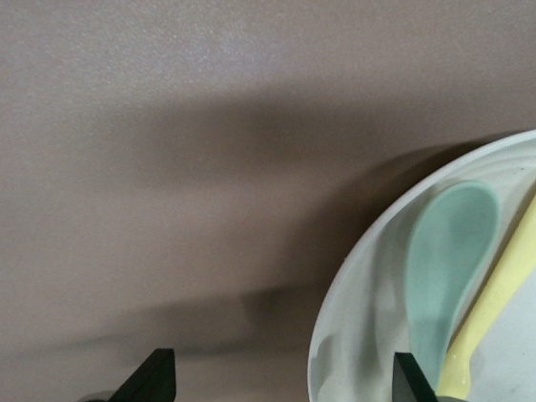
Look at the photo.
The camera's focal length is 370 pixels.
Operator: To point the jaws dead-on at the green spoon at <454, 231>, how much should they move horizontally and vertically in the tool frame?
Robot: 2.8 inches to the right / 2.5 inches up
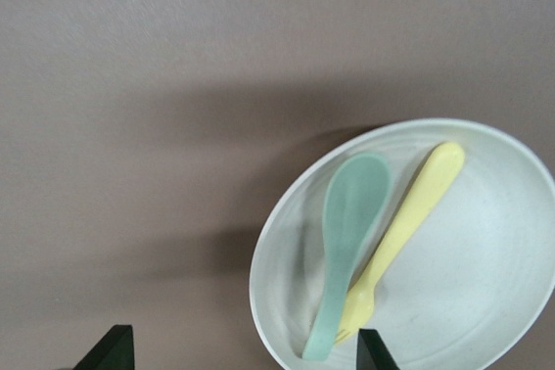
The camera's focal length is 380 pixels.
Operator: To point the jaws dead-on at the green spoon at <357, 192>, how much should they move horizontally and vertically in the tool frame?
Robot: 2.4 inches to the right / 2.6 inches up
